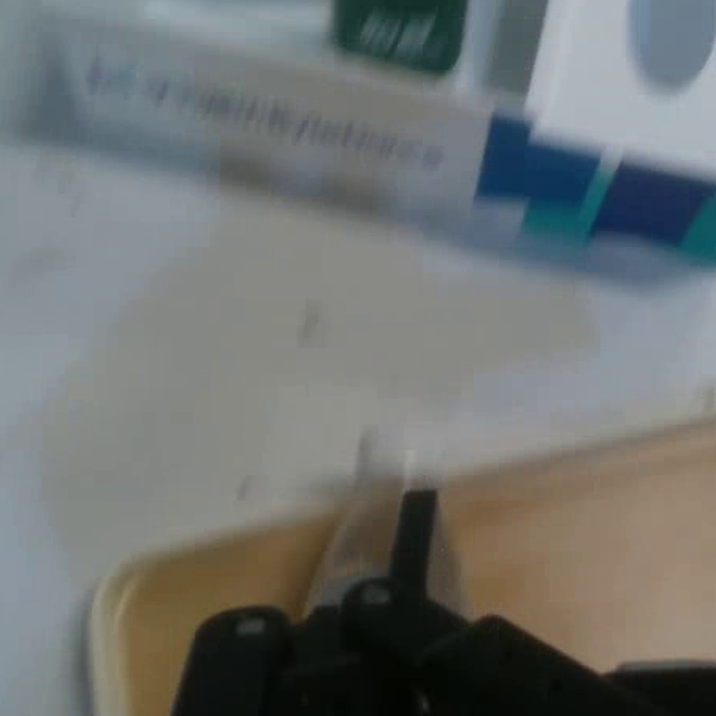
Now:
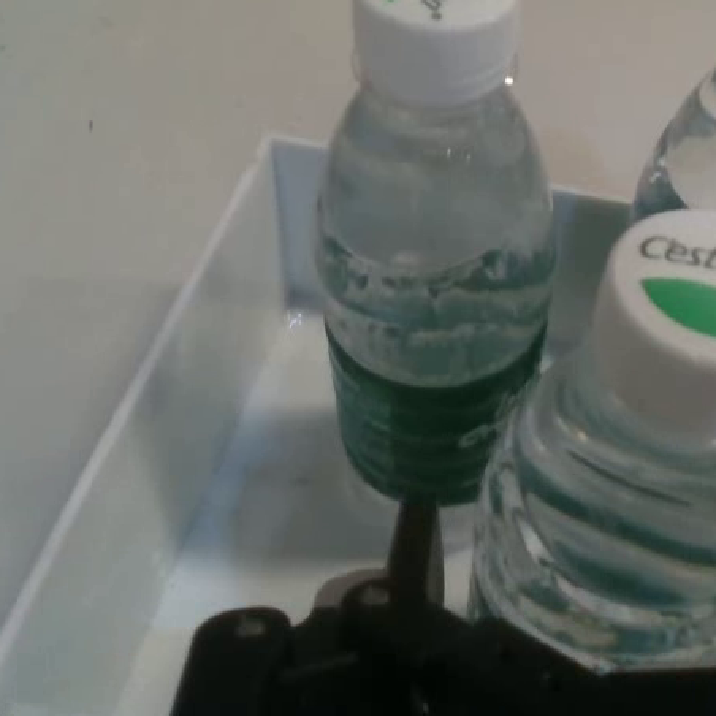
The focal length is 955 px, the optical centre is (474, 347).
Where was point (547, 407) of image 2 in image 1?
out of view
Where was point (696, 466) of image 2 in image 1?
out of view
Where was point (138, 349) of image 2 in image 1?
out of view
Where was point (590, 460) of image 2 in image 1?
out of view
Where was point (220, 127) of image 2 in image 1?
out of view
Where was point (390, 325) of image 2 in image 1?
out of view
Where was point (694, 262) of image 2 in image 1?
out of view
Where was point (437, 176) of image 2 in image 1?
out of view
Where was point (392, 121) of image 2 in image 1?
out of view
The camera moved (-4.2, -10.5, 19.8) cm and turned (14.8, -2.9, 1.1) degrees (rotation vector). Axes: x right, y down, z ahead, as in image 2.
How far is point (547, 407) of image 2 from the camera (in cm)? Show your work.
Same point in image 1: out of view, so can't triangulate
Depth ≈ 16.4 cm
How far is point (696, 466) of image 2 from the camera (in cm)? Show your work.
Same point in image 1: out of view, so can't triangulate
Depth ≈ 15.0 cm
